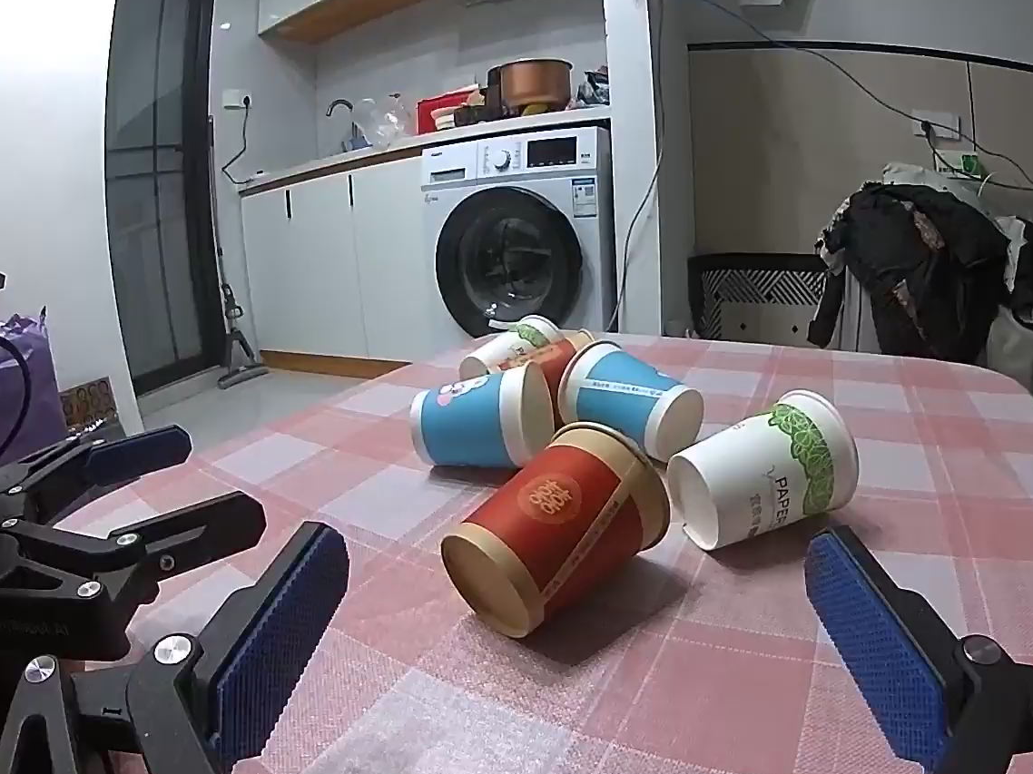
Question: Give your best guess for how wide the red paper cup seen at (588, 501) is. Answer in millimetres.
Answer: around 60 mm

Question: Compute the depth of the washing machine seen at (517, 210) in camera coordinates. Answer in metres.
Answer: around 1.743 m

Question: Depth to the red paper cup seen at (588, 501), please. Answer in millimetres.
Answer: around 229 mm

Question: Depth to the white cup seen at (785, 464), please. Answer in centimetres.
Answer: around 26.4 cm

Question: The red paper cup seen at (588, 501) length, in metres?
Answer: around 0.103 m

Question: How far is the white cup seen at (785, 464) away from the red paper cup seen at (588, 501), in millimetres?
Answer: around 107 mm

